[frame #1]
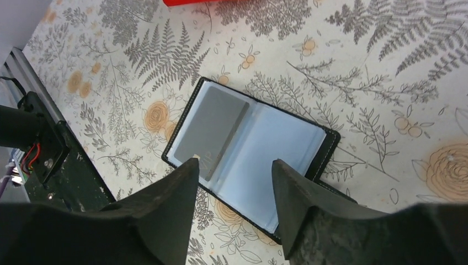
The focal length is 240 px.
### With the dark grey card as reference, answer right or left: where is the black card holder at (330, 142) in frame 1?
right

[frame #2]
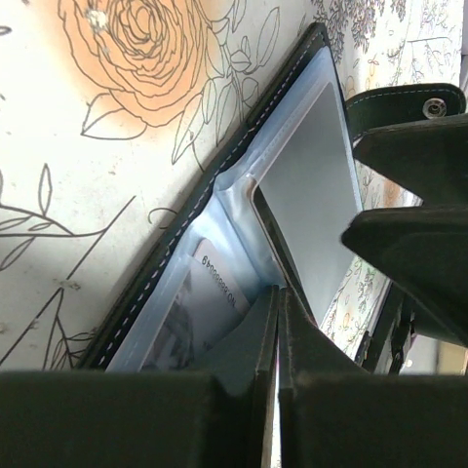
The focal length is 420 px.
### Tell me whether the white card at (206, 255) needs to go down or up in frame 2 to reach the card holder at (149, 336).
down

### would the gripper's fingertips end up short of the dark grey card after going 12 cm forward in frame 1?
No.

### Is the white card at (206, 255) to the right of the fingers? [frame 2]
No.

